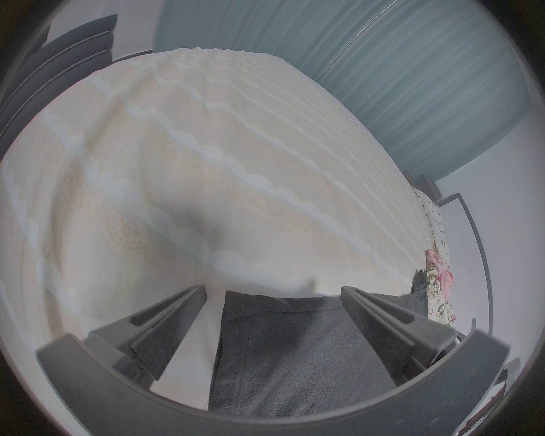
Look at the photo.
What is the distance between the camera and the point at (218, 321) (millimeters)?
About 74 mm

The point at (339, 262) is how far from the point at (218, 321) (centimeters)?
About 12.5 cm

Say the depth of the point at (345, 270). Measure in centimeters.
About 14.3 cm

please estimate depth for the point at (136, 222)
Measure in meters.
About 0.073 m

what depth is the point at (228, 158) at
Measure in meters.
About 0.125 m

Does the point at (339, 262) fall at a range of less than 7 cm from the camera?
No

